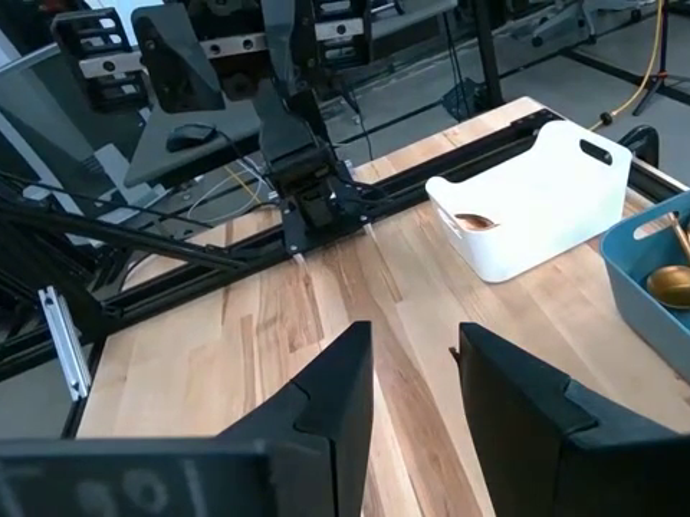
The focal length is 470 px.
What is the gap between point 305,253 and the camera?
0.679 meters

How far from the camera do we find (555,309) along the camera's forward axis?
0.449m

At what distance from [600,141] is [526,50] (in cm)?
301.2

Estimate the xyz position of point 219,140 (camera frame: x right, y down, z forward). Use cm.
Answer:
(-25.9, -24.6, 98.4)

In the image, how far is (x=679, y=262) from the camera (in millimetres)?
411

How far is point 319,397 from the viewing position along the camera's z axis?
0.226 feet

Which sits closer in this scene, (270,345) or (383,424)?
(383,424)

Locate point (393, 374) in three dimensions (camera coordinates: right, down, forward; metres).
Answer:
(0.049, 0.116, 0.464)

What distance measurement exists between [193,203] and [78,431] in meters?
2.563

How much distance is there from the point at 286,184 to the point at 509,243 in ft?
0.982

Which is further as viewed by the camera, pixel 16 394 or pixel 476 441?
pixel 16 394

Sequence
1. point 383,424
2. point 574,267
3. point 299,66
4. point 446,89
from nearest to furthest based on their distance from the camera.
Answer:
point 299,66, point 383,424, point 574,267, point 446,89

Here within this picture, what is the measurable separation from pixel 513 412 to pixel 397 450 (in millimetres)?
361

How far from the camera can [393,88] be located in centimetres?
338.3

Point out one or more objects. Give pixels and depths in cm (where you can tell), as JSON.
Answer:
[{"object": "teal bin", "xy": [667, 326], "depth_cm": 31.9}, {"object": "white bin", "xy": [534, 203]}]

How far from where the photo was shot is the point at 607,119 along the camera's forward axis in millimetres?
2101

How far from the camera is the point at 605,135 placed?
2.050 meters

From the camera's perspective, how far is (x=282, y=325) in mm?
581
